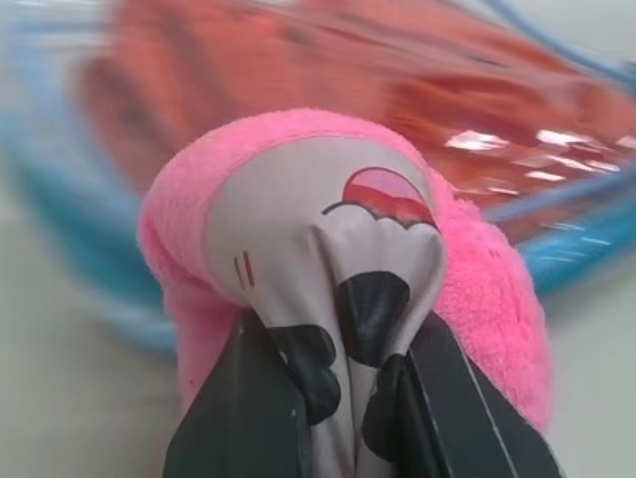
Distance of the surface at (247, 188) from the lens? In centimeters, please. Approximately 7.6 centimeters.
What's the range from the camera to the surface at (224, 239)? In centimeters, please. About 7.6 centimeters from the camera.
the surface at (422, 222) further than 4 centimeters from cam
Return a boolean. True
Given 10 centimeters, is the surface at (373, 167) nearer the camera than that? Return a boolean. True
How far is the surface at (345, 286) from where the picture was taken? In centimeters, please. Around 6.8 centimeters.
